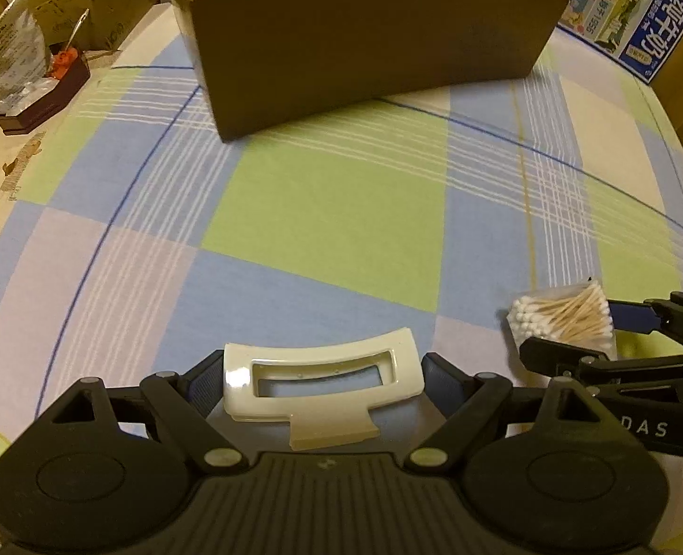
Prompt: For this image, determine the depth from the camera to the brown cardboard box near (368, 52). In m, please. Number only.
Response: 0.211

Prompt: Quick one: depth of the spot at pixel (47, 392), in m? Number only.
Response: 0.155

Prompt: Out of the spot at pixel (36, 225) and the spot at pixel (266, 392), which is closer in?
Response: spot at pixel (266, 392)

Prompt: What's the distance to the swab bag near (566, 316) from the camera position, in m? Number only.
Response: 0.172

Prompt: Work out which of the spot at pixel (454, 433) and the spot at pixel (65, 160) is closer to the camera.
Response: spot at pixel (454, 433)

